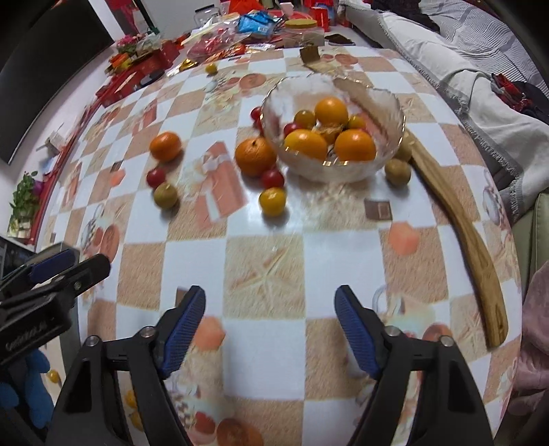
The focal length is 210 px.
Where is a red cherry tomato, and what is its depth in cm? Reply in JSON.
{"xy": [271, 178], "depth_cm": 16.8}
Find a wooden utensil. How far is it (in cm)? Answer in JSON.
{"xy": [420, 160], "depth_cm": 15.7}
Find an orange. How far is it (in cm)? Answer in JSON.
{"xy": [353, 144], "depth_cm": 14.8}
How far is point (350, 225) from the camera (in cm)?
16.0
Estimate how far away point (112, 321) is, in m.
0.165
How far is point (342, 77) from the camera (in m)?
0.161
